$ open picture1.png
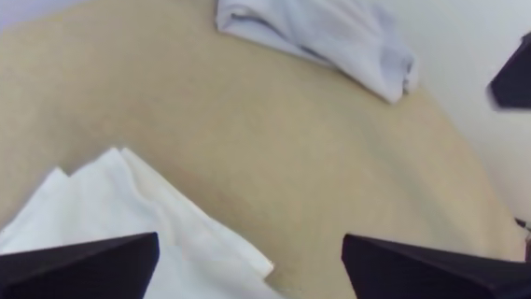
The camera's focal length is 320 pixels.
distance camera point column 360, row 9 Roughly 444 millimeters.
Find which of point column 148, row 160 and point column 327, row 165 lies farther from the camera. Point column 327, row 165.
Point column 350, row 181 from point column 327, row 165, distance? Roughly 30 millimeters.
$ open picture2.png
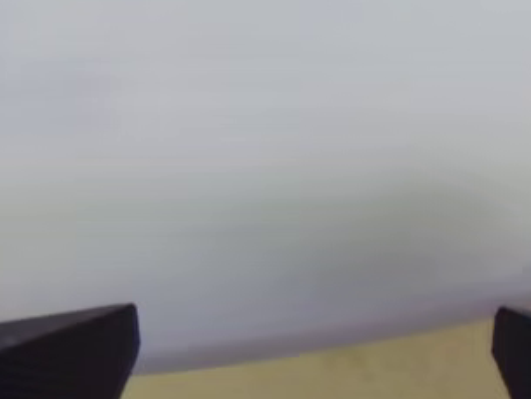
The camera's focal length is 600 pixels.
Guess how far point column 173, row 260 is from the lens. Roughly 543 millimeters.
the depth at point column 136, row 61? Roughly 393 millimeters.
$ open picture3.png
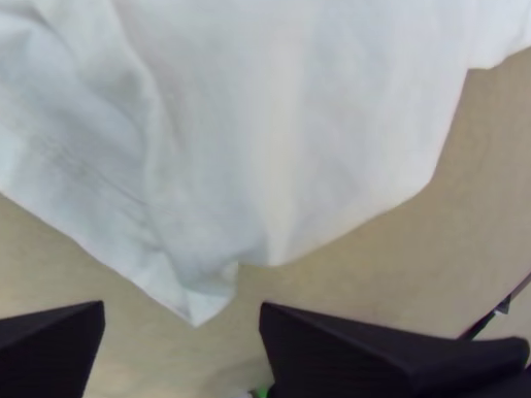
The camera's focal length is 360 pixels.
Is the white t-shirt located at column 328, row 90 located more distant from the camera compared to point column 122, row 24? Yes.
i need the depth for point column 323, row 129 Roughly 138 millimeters.
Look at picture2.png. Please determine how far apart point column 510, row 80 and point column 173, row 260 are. Roughly 346 millimeters.
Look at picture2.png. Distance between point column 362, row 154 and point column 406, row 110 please Roughly 54 millimeters.
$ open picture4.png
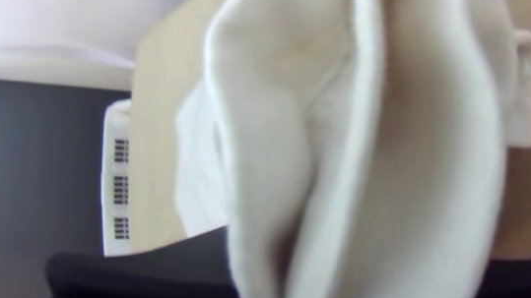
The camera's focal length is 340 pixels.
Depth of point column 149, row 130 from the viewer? Roughly 596 millimeters.
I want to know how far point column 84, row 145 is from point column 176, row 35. Roughly 1227 millimeters.
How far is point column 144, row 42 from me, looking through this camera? Roughly 669 millimeters.
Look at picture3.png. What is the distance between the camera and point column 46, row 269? Roughly 125 millimeters.
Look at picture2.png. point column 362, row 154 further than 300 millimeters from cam Yes.
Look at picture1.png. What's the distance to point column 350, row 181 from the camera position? Roughly 316 millimeters.
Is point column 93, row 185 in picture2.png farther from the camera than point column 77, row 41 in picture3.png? Yes.
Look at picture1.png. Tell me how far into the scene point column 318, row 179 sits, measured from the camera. Roughly 298 millimeters.
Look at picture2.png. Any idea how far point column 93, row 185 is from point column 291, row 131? Roughly 163 millimeters.
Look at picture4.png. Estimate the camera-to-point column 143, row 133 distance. Roughly 628 millimeters.
